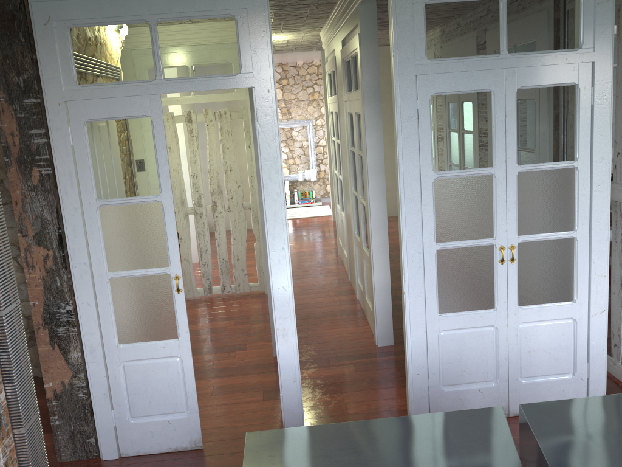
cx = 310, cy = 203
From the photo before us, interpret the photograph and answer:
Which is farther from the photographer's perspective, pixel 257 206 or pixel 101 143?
pixel 257 206

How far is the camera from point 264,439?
2.31m

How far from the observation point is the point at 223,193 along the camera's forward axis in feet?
31.2

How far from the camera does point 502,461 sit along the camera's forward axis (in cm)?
206

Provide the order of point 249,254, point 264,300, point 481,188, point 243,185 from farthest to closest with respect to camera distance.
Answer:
point 243,185 → point 249,254 → point 264,300 → point 481,188

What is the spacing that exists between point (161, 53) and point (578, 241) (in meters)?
2.69

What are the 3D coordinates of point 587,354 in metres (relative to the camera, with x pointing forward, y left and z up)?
(3.42, -1.76, -0.96)

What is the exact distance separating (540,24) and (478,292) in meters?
1.61

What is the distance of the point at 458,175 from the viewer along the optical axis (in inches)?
125

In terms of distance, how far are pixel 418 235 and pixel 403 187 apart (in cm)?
30

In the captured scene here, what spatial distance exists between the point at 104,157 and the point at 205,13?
979mm

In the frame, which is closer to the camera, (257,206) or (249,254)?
(257,206)

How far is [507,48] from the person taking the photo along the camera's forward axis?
3070 millimetres

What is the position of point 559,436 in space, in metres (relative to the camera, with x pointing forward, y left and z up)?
(2.18, -1.01, -0.94)

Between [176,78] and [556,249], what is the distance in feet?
8.12

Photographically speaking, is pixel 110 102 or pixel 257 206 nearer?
pixel 110 102

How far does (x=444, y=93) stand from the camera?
3.09 meters

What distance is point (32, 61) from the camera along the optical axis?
9.61ft

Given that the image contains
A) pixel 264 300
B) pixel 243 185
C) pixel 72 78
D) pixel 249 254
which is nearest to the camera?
pixel 72 78

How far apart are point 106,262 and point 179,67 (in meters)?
1.20

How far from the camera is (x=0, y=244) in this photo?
5.57 ft

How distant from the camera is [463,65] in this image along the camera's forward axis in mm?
3044

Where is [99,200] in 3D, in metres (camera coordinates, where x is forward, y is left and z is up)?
(3.08, 1.21, 0.02)
